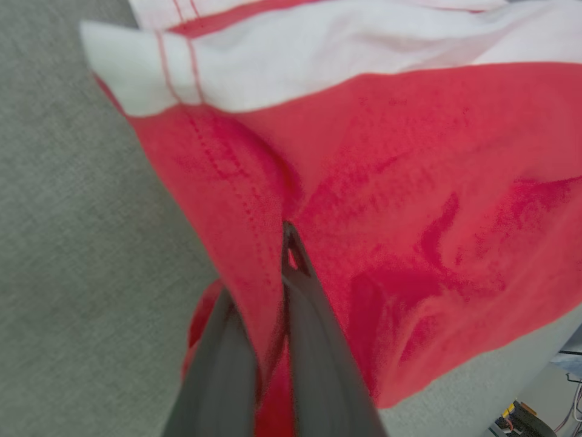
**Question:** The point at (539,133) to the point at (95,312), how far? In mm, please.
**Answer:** About 223 mm, straight-line.

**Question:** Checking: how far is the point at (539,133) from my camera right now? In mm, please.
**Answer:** Maybe 157 mm.

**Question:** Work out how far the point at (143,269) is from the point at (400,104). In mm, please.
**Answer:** Best guess: 120 mm.

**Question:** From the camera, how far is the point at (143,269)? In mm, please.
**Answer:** The camera is 105 mm from the point at (143,269).

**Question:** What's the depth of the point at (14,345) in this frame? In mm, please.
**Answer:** Roughly 97 mm from the viewpoint.

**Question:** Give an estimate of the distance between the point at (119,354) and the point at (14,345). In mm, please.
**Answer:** 35 mm or so.

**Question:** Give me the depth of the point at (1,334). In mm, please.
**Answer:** Somewhere near 95 mm.

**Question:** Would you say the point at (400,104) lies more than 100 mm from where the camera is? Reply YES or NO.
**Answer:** YES.

